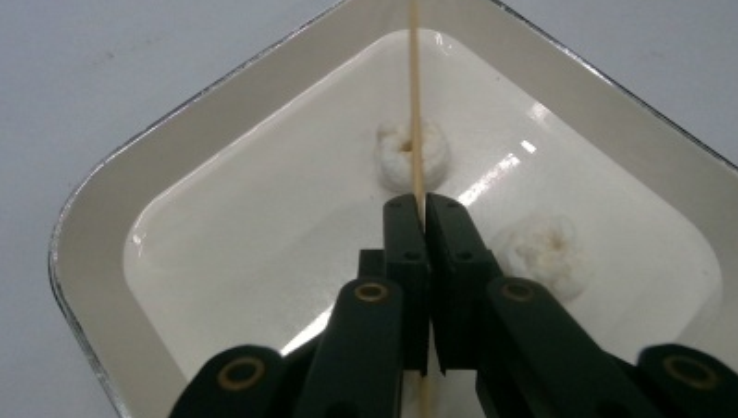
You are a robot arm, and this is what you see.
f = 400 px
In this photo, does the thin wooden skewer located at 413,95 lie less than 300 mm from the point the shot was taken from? yep
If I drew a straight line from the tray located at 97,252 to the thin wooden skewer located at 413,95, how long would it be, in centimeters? 10.5
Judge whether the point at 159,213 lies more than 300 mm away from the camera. nope
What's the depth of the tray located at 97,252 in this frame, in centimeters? 11.3
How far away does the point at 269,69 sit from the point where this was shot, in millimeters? 127
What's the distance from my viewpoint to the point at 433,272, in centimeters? 8.5
